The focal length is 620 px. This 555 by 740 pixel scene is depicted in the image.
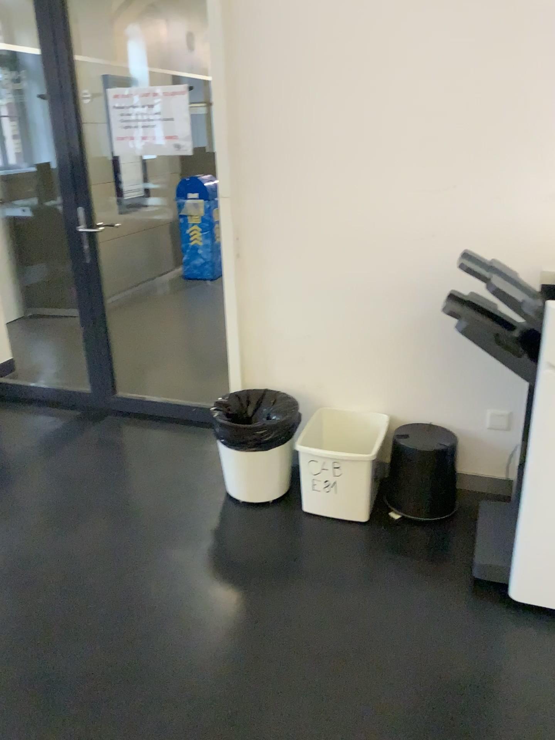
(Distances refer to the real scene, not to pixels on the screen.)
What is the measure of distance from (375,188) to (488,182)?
41cm

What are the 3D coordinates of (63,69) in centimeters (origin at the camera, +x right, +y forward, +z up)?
(-102, 294, 140)

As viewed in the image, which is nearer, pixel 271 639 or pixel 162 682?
pixel 162 682

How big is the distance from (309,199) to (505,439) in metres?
1.24

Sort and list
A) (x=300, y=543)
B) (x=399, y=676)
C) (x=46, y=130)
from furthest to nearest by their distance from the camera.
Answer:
(x=46, y=130) → (x=300, y=543) → (x=399, y=676)

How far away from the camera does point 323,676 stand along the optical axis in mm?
1756

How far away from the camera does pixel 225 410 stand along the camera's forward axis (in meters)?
2.67

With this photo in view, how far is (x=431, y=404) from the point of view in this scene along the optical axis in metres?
2.60

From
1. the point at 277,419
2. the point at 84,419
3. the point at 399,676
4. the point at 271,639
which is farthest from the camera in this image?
the point at 84,419

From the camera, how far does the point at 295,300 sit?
8.63 ft

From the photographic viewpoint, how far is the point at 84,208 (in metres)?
3.20

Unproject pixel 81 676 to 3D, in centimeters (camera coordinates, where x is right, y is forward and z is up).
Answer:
(-57, 179, -91)

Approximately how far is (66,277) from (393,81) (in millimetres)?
2132

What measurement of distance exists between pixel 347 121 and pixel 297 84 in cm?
24

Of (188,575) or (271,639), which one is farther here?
(188,575)

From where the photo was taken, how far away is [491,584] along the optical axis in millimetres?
2061

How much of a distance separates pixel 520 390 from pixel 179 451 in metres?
1.62

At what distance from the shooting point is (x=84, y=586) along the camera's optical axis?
2.14m

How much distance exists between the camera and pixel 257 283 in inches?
105

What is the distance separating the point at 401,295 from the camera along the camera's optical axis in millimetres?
2480

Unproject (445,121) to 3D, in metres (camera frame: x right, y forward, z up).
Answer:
(0.61, 2.21, 0.86)

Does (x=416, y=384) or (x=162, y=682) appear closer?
(x=162, y=682)

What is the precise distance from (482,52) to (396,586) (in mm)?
1854
